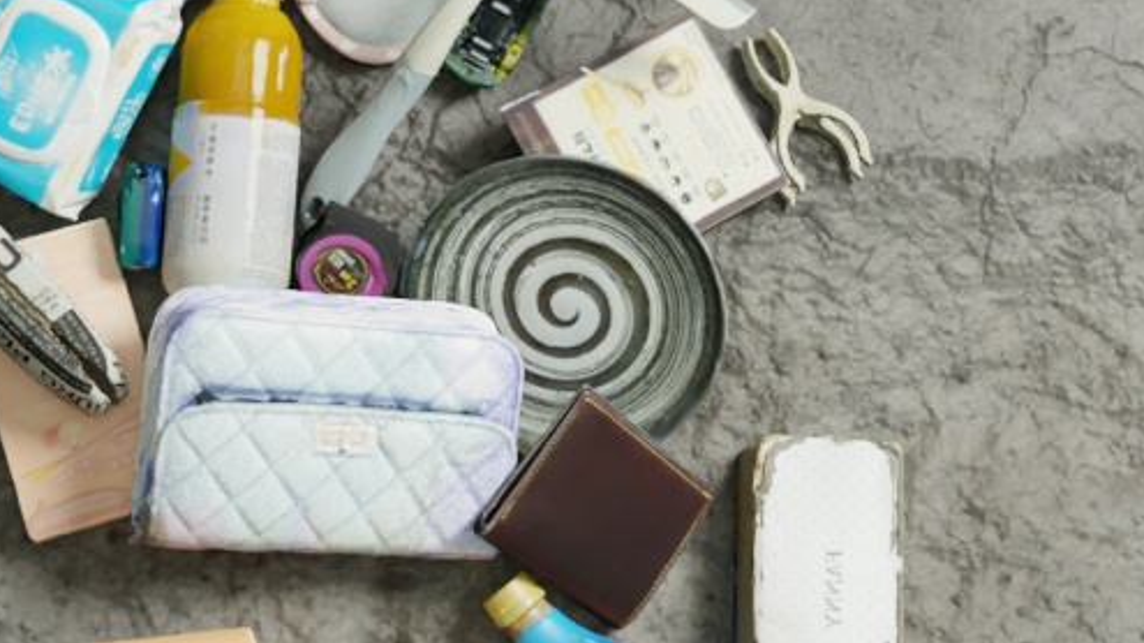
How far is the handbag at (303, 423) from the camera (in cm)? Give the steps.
Edges: (141, 423), (519, 423)
Physical span ~ 19.5 cm
Span in the image = 519 - 141 = 378 px
Focal length ~ 2120 px
Distance from the camera = focal length * physical span / span in the image = 2120 * 19.5 / 378 = 109.4 cm
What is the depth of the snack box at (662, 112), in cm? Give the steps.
Edges: (520, 149), (717, 50)
Physical span ~ 12.2 cm
Span in the image = sqrt((717 - 520)**2 + (149 - 50)**2) = 220 px
Distance from the camera = focal length * physical span / span in the image = 2120 * 12.2 / 220 = 117.6 cm
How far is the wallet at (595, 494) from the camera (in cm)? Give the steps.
Edges: (651, 440), (539, 582)
Physical span ~ 9.6 cm
Span in the image = sqrt((651 - 539)**2 + (582 - 440)**2) = 181 px
Distance from the camera = focal length * physical span / span in the image = 2120 * 9.6 / 181 = 112.4 cm
